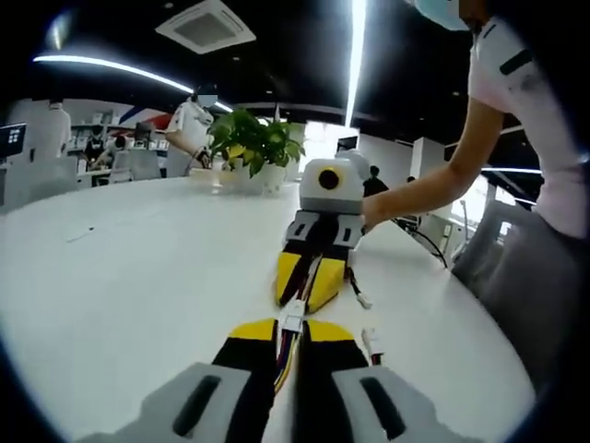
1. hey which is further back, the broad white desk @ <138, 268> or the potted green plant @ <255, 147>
potted green plant
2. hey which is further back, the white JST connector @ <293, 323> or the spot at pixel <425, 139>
spot at pixel <425, 139>
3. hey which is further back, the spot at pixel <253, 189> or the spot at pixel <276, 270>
spot at pixel <253, 189>
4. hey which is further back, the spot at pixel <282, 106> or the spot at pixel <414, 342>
spot at pixel <282, 106>
